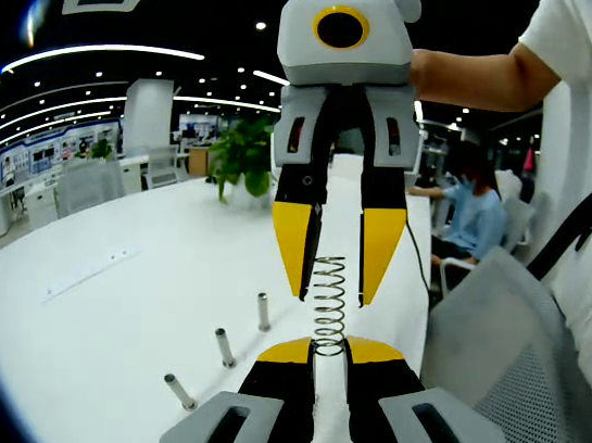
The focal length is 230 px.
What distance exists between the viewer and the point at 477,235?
0.901 m

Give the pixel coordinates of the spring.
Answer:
[328,302]

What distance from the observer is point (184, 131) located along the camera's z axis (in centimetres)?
523.8

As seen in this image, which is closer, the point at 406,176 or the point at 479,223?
the point at 406,176

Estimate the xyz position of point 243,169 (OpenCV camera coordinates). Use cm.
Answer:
(-15.7, -15.3, 66.5)

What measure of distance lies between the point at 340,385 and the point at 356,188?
3.753 ft

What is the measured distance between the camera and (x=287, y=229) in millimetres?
115

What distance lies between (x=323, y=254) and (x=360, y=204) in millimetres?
491

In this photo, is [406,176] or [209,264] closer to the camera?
[406,176]

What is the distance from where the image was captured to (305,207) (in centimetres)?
11.5

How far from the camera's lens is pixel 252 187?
664 mm

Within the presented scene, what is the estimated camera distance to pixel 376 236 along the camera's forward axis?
102 mm

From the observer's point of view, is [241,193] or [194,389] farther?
[241,193]

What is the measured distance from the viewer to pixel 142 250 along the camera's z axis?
45.5cm

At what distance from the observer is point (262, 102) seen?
5.852 metres

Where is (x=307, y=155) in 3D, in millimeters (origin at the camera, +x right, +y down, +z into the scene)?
(6, -36, 123)

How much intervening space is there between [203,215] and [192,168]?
3.853 m

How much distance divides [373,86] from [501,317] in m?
0.278
